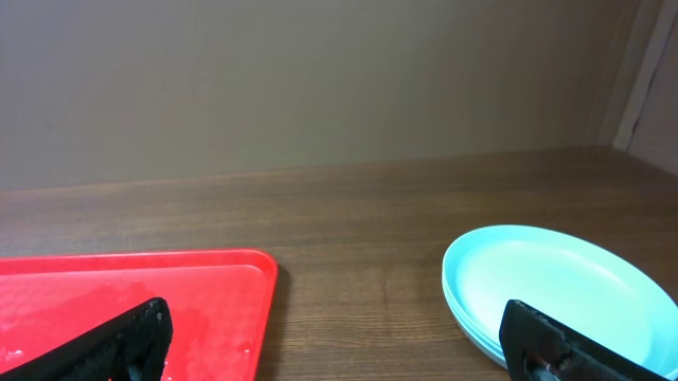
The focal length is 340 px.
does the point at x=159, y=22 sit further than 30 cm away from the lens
Yes.
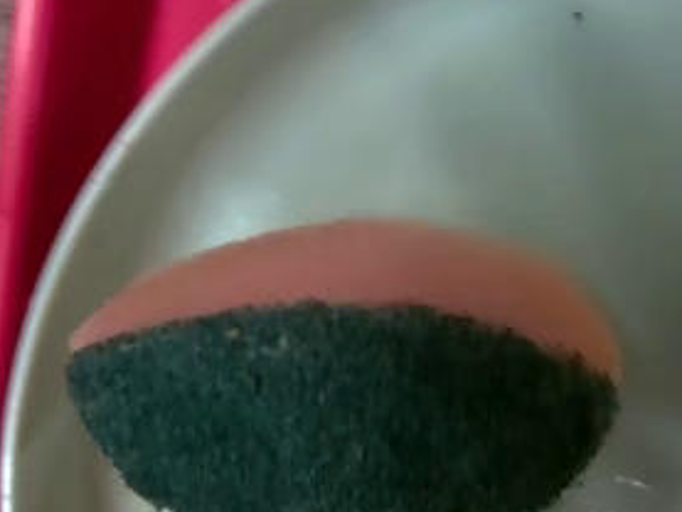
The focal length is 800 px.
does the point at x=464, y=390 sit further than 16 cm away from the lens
No.
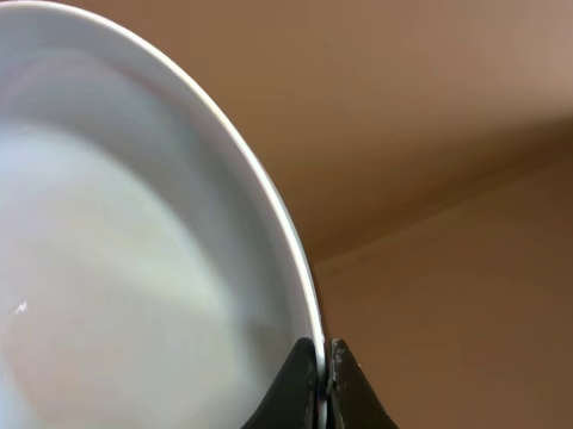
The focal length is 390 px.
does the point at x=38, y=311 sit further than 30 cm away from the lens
No.
